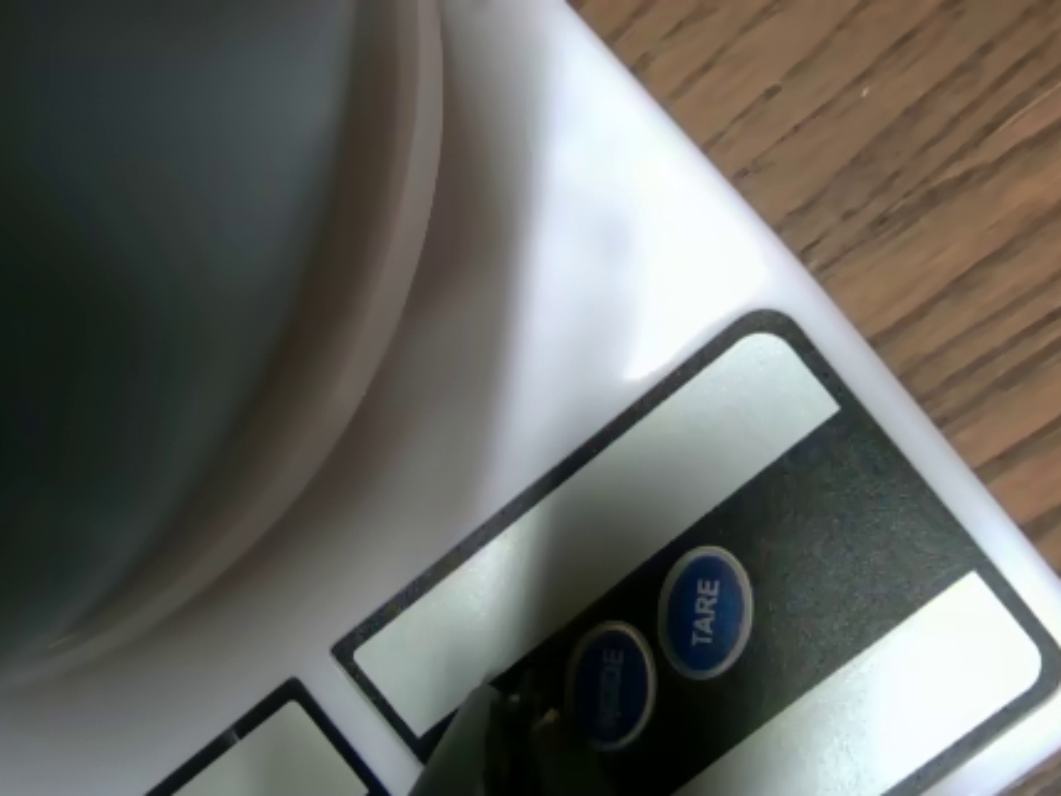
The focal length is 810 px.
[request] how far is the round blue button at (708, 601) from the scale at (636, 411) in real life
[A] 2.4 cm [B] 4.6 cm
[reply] A
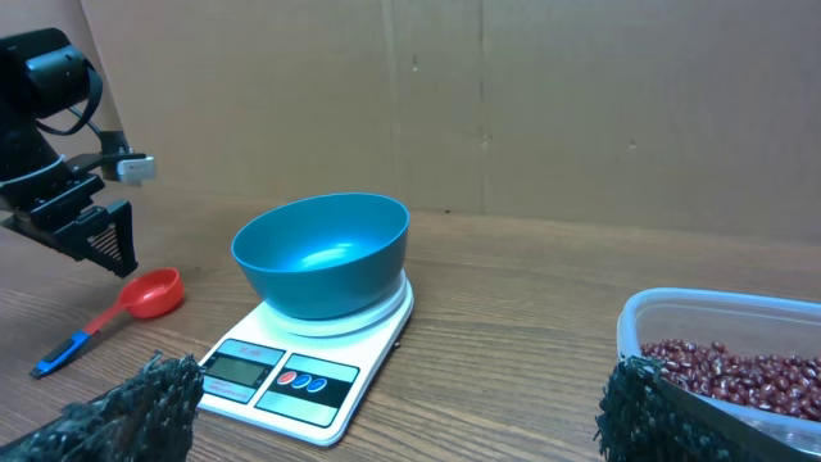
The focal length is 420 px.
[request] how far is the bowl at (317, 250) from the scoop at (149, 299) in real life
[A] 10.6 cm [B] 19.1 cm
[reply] B
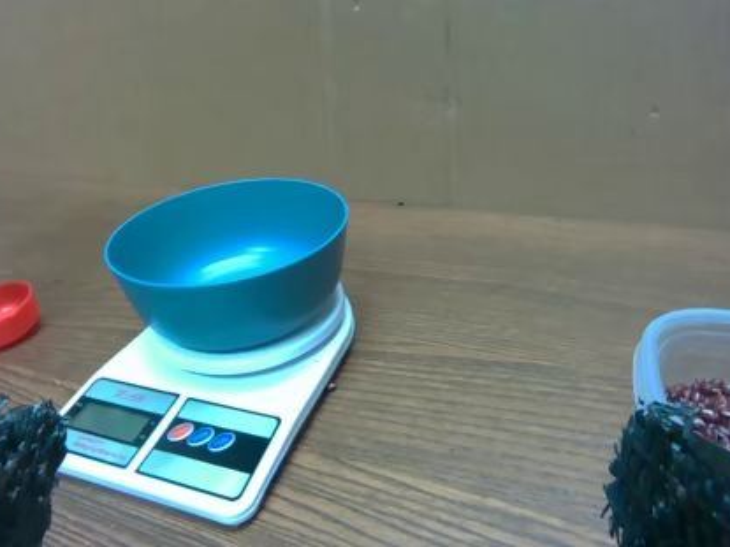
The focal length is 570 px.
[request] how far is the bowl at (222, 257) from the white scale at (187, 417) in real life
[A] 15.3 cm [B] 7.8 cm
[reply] A
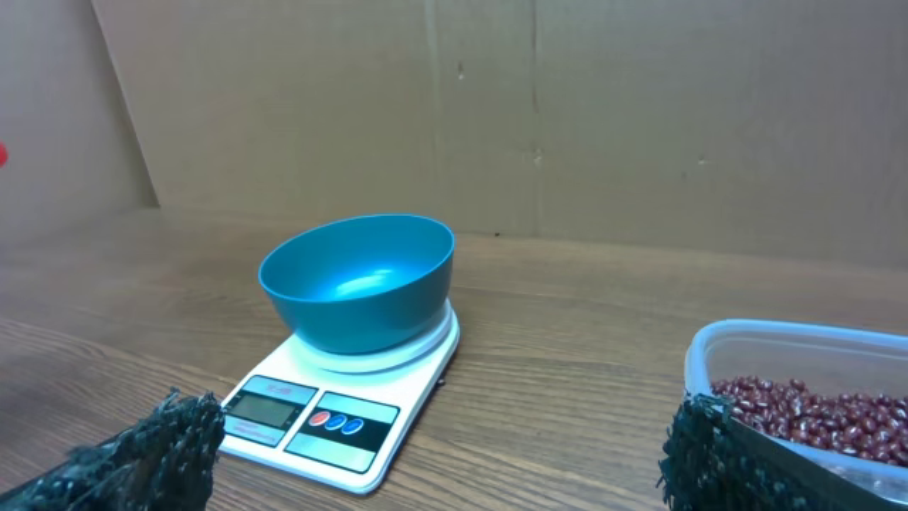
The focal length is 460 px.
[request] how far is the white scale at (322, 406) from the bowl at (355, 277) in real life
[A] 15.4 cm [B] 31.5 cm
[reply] A
